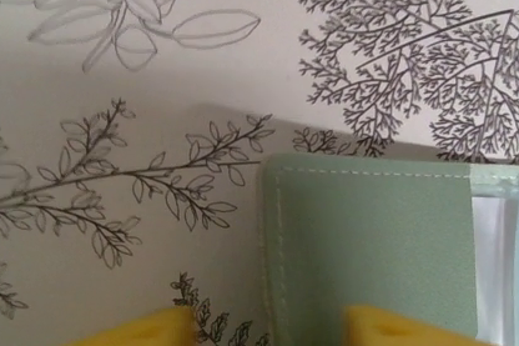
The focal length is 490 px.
Prompt: Which side would I find the sage-green folding card holder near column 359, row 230 on relative to my fingers, left or right?
Response: Right.

Prompt: In the tool frame, what's the up-or-down component of the offset to the sage-green folding card holder from the tool axis?
Response: Up 10 millimetres.

